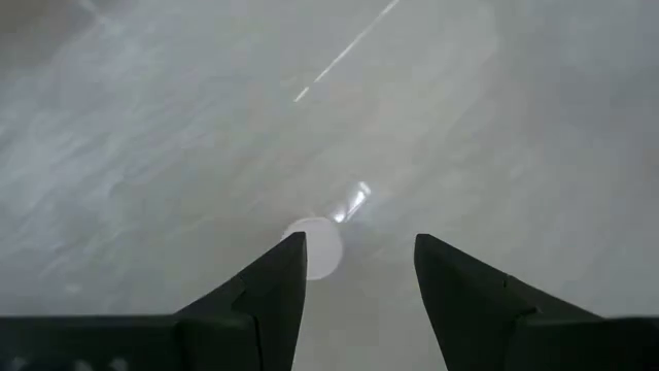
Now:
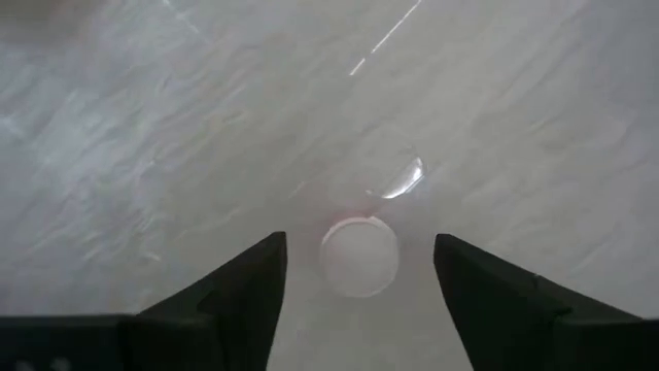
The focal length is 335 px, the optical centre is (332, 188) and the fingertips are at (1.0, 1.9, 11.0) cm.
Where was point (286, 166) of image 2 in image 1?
[244, 183]
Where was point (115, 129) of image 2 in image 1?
[83, 148]
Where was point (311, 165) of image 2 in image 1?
[265, 182]
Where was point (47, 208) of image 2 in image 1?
[10, 220]
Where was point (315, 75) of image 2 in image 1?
[266, 103]
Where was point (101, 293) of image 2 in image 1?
[66, 298]
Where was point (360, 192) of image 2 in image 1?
[311, 205]
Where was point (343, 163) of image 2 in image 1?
[294, 181]
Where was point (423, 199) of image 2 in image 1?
[365, 211]
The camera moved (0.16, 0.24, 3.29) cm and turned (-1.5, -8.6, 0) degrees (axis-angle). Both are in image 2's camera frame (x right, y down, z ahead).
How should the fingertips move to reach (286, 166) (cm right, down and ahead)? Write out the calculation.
Match in image 1: (244, 183)
Lens distortion: small
Corrected for the turn = (244, 183) rotated by (1.5, 8.6, 0) degrees = (296, 174)
Shift in x = 296 - 286 = 10 px
Pixels from centre = 296 - 332 = -36 px
Depth = (focal length * move right - pixels from centre * move ahead) / shift = (335 * 0.16 - (-36) * 3.29) / 10 = (53.6 - (-118.44)) / 10 = 172.04 / 10 = 17.2 cm
Right of the camera = (x - centre x) * depth / focal length = (286 - 332) * 17.2 / 335 = -2.4 cm
Down from the camera = (y - centre y) * depth / focal length = (166 - 188) * 17.2 / 335 = -1.1 cm
From the fingertips = (right, down, depth) - fingertips = (-2.4, -1.1, 17.2) - (1.0, 1.9, 11.0) = (-3.4, -3.0, 6.2) cm
If I closed now, would that point be between the fingertips? no
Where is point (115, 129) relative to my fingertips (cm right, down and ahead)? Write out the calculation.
Match in image 1: (83, 148)
Lens distortion: small
Corrected for the turn = (83, 148) rotated by (1.5, 8.6, 0) degrees = (153, 143)
Shift in x = 153 - 115 = 38 px
Pixels from centre = 153 - 332 = -179 px
Depth = (focal length * move right - pixels from centre * move ahead) / shift = (335 * 0.16 - (-179) * 3.29) / 38 = (53.6 - (-588.91)) / 38 = 642.51 / 38 = 16.9 cm
Right of the camera ≈ -11.1 cm
Down from the camera ≈ -3.0 cm
From the fingertips = (right, down, depth) - fingertips = (-11.1, -3.0, 16.9) - (1.0, 1.9, 11.0) = (-12.1, -4.9, 5.9) cm
If I closed now, would that point be between the fingertips? no
